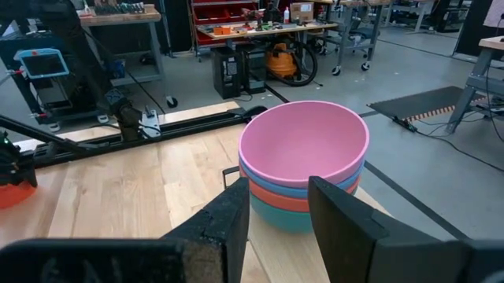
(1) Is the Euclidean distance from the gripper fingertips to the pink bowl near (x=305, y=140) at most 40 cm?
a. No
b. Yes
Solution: b.
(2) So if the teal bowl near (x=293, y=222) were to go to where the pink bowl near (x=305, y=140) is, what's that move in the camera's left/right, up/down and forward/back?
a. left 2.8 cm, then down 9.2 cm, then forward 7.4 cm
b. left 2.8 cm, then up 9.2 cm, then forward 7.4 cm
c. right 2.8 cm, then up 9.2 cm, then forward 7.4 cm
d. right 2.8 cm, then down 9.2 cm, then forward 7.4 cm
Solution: c.
